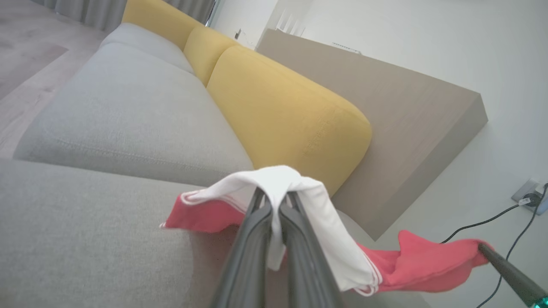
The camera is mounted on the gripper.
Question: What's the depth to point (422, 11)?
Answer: ~98.8 centimeters

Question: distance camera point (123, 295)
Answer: ~20.2 centimeters

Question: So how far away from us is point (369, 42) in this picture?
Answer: ~119.9 centimeters

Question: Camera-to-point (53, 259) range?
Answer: ~19.5 centimeters

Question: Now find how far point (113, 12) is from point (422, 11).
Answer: ~342.3 centimeters

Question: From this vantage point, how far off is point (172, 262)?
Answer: ~25.8 centimeters

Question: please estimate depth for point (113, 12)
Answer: ~255.2 centimeters

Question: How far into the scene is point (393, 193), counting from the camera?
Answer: ~72.5 centimeters

